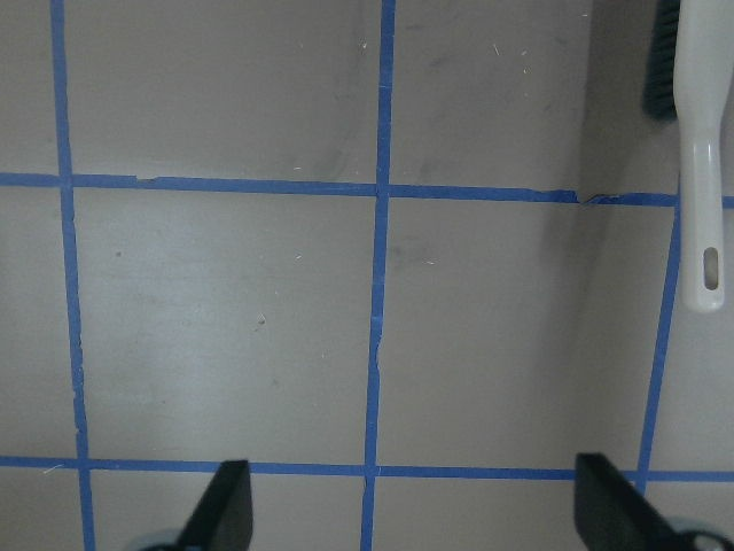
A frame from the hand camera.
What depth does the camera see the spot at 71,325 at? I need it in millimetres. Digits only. 431
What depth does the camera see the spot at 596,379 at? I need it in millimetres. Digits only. 448
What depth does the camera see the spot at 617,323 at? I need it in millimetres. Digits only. 438
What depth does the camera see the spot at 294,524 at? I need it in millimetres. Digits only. 470
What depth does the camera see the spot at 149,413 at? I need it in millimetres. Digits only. 447
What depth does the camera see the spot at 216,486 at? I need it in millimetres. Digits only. 129
